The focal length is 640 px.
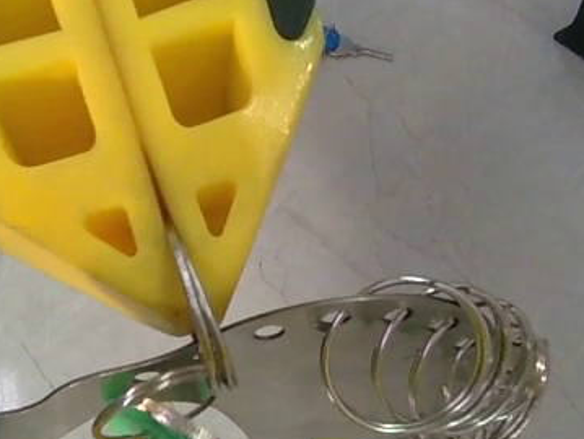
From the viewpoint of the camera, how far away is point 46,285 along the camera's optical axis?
0.304 meters

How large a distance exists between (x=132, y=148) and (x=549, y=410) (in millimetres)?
257

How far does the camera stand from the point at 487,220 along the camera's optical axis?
328 mm

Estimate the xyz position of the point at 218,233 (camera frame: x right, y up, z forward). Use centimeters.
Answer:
(-0.9, -0.2, 7.6)

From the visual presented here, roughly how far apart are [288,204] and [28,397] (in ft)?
0.515

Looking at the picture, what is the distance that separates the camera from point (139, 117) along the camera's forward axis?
0.071 m

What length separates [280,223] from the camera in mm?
326

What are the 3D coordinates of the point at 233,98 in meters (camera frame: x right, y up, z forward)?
(-0.008, 0.015, 0.082)

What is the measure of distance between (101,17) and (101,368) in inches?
9.47

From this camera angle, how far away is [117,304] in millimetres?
78

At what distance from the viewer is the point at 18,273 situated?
0.308m

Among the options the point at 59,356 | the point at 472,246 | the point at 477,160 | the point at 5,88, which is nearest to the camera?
the point at 5,88

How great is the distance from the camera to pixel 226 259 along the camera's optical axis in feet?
0.245

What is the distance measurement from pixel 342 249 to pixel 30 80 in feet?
0.846

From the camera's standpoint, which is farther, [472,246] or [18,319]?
[472,246]

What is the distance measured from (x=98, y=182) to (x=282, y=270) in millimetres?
244

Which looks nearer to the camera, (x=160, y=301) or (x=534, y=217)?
(x=160, y=301)

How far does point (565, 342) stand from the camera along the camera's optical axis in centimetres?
29.4

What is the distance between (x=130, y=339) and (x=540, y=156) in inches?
9.03

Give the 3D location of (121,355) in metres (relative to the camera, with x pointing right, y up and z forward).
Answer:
(-0.079, -0.063, 0.286)

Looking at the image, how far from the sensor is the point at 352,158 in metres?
0.349

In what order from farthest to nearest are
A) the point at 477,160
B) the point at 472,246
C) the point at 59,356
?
the point at 477,160, the point at 472,246, the point at 59,356

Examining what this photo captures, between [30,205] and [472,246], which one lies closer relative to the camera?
[30,205]
